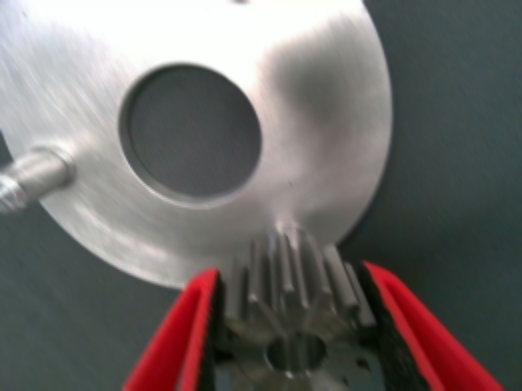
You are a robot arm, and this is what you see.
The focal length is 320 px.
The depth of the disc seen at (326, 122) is 0.104 meters.
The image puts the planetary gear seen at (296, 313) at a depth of 0.073 meters.
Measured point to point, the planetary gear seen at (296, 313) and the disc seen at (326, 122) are 0.062 meters apart.
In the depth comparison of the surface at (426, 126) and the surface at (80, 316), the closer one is the surface at (426, 126).
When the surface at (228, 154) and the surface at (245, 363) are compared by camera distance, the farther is the surface at (228, 154).
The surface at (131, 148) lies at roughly 0.115 meters from the camera.
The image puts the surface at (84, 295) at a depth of 0.153 meters.
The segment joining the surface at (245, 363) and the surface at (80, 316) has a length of 0.121 meters.
